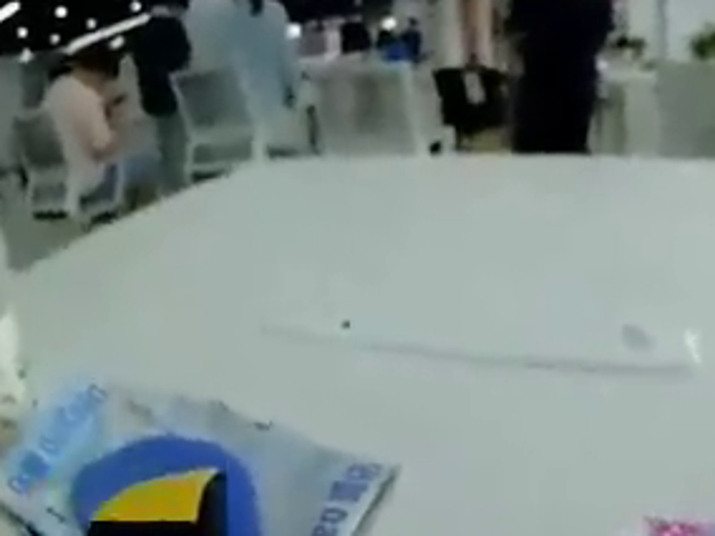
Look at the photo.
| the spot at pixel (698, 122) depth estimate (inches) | 54.9 |
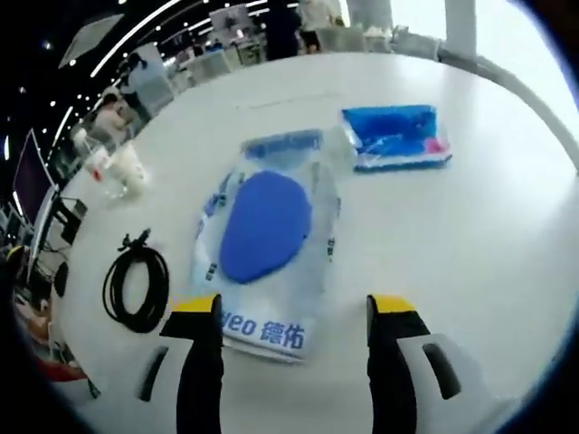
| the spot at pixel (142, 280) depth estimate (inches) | 6.2 |
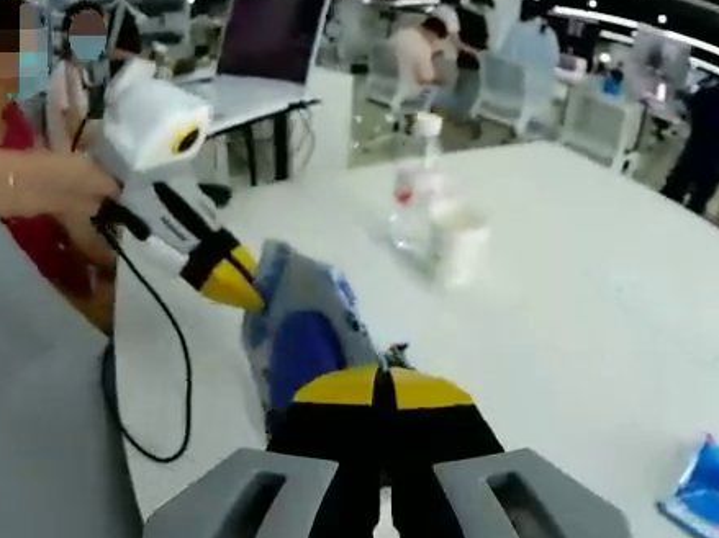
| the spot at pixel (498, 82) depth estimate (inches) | 82.0 |
